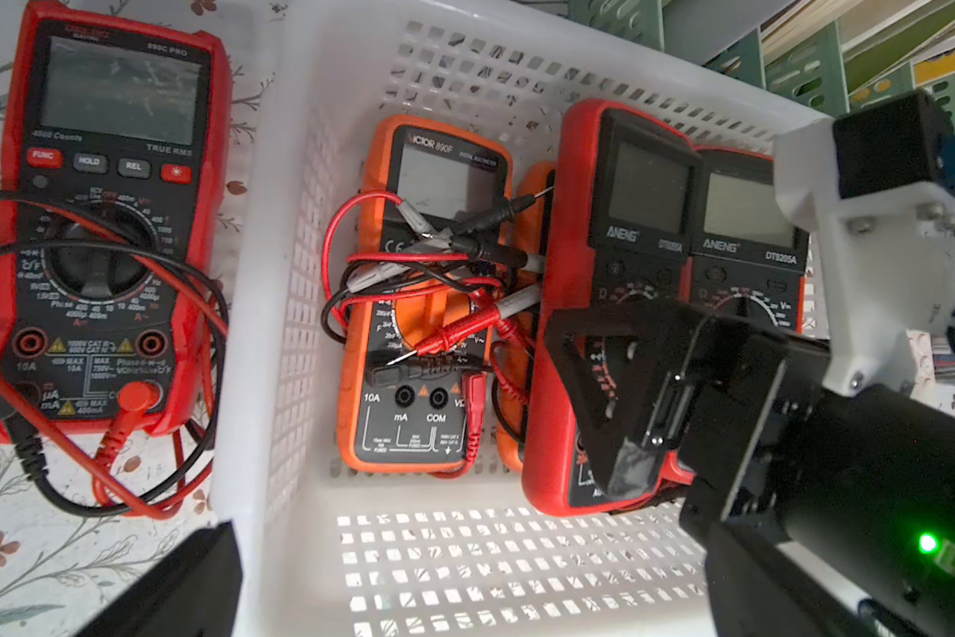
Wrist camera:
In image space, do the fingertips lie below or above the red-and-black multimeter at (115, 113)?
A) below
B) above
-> A)
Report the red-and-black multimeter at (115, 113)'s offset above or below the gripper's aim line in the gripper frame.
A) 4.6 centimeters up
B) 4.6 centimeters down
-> A)
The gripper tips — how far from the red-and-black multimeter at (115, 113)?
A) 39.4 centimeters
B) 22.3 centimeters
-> B)
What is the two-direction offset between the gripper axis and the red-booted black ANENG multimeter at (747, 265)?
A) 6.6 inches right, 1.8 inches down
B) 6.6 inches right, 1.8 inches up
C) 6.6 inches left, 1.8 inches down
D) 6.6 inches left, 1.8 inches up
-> A)
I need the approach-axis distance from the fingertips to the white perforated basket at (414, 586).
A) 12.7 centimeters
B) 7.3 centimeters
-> B)
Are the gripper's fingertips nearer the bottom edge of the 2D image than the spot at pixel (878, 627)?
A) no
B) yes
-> A)
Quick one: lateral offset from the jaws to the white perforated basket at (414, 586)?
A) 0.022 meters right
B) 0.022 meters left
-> B)
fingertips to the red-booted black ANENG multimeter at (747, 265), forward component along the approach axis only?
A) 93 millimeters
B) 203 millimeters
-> B)
